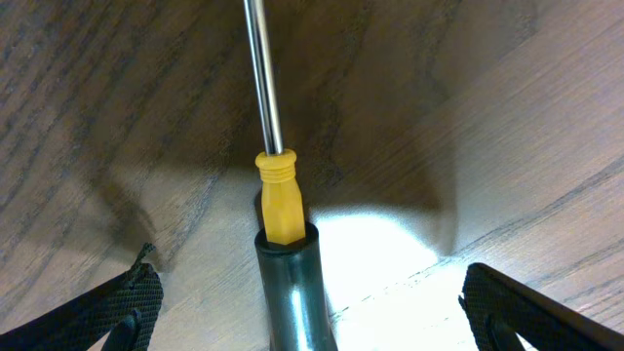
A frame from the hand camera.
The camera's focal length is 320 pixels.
How far vertically does the screwdriver @ (287, 239) sit from the gripper's forward line, in the gripper's own frame in centimeters? Use a full sentence.
In the gripper's frame, the screwdriver @ (287, 239) sits relative to its pointing line, up or down, at 2.1 cm up.

Which way is the screwdriver @ (287, 239) from the fingertips, left or right, and how far in centimeters? Use a full sentence.
The left-right offset of the screwdriver @ (287, 239) with respect to the end effector is 0.6 cm left.

